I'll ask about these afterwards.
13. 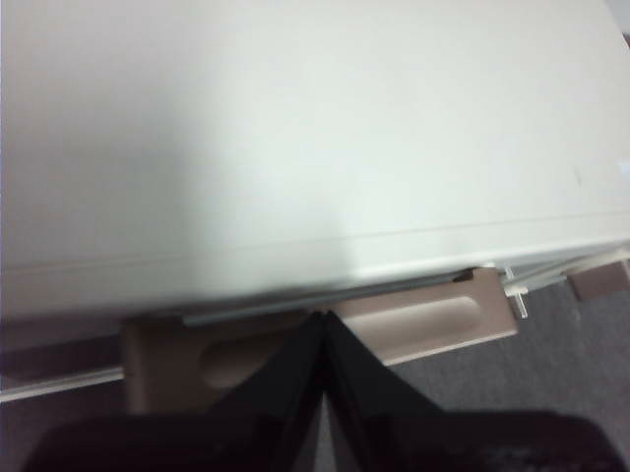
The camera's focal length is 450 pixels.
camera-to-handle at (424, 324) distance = 152 mm
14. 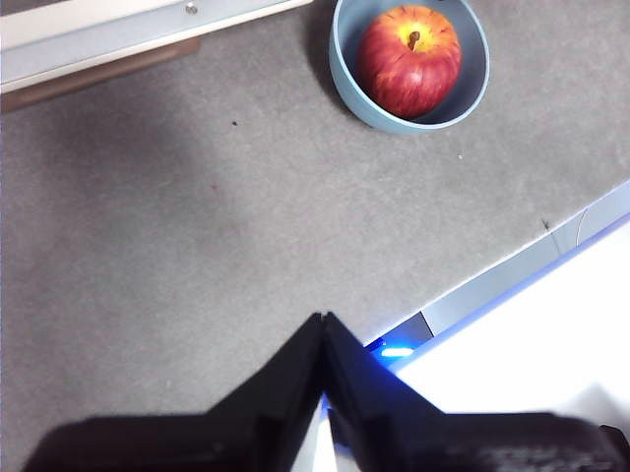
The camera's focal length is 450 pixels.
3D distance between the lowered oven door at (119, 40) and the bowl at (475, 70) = 236 mm
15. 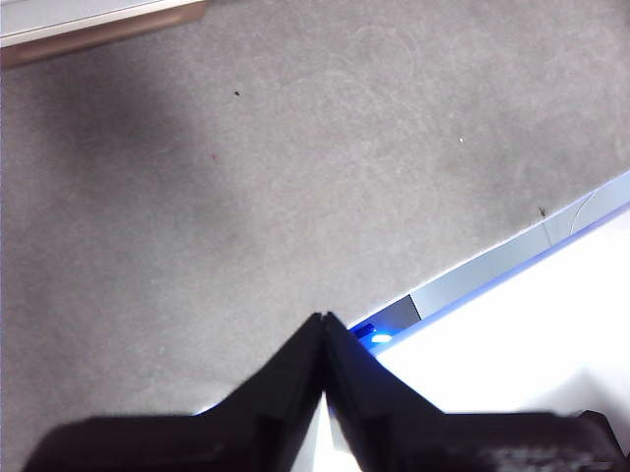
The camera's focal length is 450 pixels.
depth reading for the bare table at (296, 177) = 316 mm
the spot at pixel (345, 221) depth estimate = 323 mm
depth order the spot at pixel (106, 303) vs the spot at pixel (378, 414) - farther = the spot at pixel (106, 303)
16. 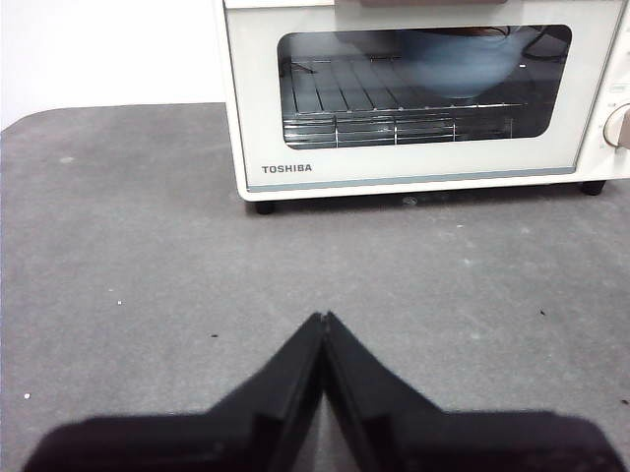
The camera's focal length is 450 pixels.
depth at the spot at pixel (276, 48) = 314 mm
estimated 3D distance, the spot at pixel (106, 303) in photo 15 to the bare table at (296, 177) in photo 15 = 145 mm
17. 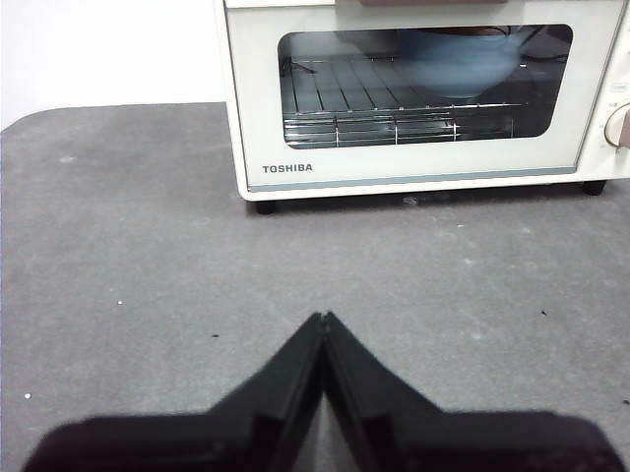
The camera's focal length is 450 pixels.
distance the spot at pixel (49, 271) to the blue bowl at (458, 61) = 340 mm
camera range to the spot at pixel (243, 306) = 301 mm
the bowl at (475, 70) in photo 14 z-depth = 321 mm
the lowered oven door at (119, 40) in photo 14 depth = 264 mm
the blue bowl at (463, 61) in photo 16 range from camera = 330 mm
